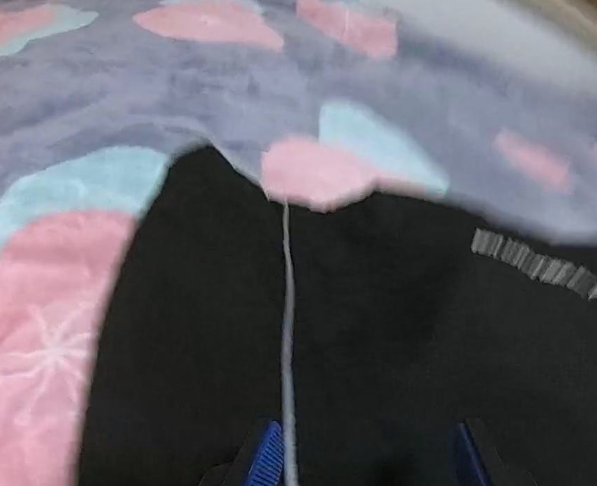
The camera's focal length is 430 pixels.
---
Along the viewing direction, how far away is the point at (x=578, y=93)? 1017 millimetres
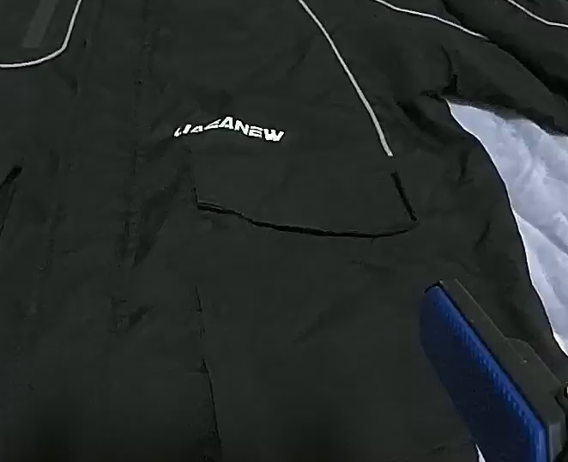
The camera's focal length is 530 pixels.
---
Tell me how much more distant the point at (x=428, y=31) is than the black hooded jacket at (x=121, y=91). 92 millimetres
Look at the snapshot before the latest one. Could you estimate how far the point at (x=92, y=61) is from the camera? 484 millimetres
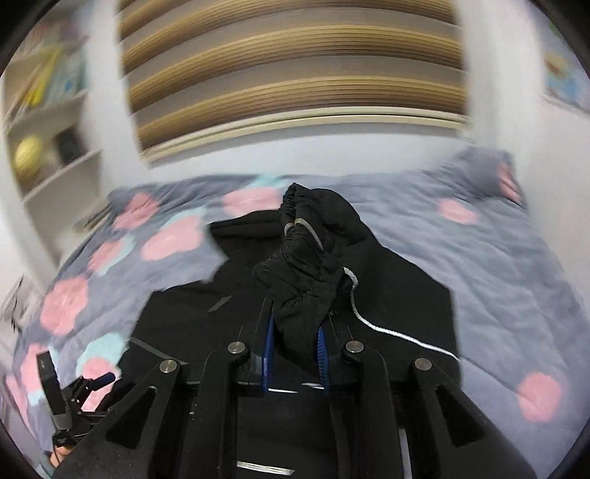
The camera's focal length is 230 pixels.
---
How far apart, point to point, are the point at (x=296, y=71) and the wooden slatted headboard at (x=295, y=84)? 51 millimetres
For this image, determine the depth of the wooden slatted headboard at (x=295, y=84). 637 millimetres
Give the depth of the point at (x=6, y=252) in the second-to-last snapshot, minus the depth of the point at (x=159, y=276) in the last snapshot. -308 millimetres
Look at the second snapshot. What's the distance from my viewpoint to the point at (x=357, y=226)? 315 millimetres
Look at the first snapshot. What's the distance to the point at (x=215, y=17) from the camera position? 664 millimetres
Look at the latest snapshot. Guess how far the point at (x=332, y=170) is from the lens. 850 millimetres
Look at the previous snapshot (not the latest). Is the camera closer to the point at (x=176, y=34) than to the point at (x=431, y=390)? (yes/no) no
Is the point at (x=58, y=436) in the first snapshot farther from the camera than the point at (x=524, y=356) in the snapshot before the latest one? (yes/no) yes
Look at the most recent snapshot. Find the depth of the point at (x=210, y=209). 814 millimetres
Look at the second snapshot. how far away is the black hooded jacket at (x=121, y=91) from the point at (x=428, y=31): 273 millimetres
